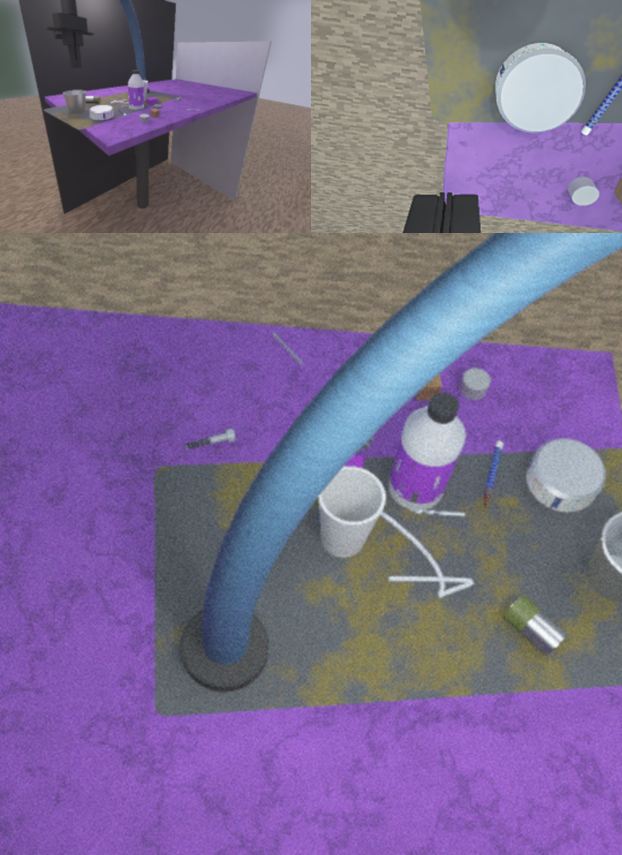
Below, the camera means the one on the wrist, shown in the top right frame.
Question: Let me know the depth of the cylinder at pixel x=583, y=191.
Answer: Roughly 0.310 m.

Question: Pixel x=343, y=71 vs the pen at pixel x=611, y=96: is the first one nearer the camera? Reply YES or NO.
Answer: NO.

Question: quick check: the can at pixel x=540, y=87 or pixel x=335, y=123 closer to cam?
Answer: The can at pixel x=540, y=87.

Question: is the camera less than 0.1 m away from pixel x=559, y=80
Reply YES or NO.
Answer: NO.

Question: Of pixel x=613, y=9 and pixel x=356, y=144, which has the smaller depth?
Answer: Pixel x=613, y=9.

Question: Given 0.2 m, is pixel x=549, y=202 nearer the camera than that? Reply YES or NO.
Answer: NO.

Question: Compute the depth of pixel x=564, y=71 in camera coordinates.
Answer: Roughly 0.236 m.

